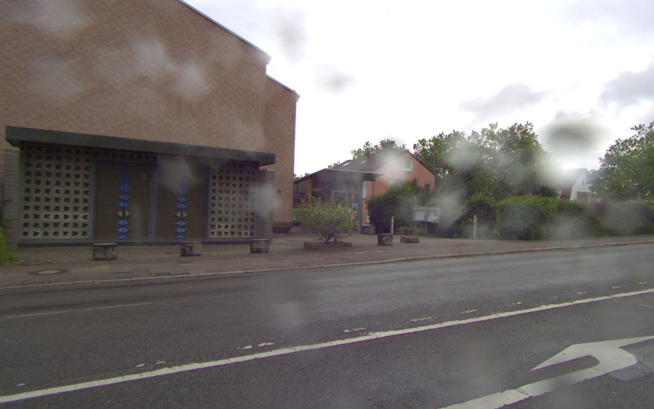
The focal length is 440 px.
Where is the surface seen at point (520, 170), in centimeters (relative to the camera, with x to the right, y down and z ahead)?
(2038, -349, 4544)

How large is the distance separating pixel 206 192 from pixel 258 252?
23.6ft

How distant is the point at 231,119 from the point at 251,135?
1319 millimetres

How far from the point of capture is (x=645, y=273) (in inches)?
355

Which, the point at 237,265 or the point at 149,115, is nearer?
the point at 237,265

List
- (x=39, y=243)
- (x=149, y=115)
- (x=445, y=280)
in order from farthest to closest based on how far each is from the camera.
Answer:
(x=149, y=115)
(x=39, y=243)
(x=445, y=280)

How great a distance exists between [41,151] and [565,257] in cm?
1830

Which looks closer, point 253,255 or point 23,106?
point 253,255

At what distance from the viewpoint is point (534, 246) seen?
16584 mm

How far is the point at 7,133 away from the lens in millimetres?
15852

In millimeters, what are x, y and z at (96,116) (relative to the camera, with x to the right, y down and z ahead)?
(-10589, -3893, 21357)

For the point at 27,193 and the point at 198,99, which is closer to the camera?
the point at 27,193

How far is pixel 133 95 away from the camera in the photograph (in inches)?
869

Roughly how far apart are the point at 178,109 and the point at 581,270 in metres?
19.8

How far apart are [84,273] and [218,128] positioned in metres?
14.9

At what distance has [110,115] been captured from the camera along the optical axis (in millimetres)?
21622

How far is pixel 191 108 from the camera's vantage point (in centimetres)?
2339

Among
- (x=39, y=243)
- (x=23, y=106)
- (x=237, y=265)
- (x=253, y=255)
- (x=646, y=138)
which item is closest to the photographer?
(x=237, y=265)

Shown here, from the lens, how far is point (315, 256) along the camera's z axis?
528 inches

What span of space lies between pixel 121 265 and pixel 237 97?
14.8 m

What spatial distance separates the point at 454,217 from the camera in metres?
25.4

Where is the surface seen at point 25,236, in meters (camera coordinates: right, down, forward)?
(-10.88, 1.10, 17.06)

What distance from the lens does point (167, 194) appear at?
19.5 meters
